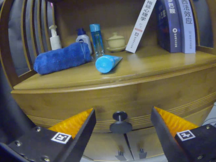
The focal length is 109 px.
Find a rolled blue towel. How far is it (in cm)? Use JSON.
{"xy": [61, 58], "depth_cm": 25.1}
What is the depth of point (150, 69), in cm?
18.6
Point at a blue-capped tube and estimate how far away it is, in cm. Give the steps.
Position in the image: (107, 63)
Edges: (95, 62), (115, 66)
Size in pixels = sqrt((115 - 95)^2 + (66 - 62)^2) = 20 px
True size ≈ 3.6 cm
Distance = focal length * true size / size in pixels = 109 * 3.6 / 20 = 19.6 cm
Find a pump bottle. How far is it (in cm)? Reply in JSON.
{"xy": [54, 38], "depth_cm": 37.2}
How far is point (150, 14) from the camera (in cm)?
29.4
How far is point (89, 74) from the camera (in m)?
0.207
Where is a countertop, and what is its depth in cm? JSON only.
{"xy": [147, 66], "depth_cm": 20.6}
